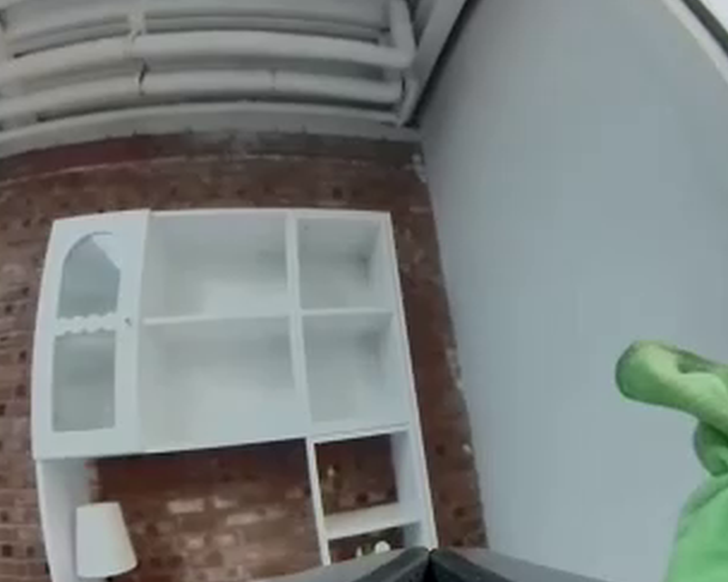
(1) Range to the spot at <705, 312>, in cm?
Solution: 49.1
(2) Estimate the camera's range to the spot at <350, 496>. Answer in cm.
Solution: 107.5
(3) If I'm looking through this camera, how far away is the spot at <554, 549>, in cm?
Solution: 77.6
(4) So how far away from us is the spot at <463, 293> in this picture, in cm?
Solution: 135.7
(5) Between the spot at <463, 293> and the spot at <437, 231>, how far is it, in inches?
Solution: 14.2
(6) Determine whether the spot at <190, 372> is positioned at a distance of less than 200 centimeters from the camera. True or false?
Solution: True.
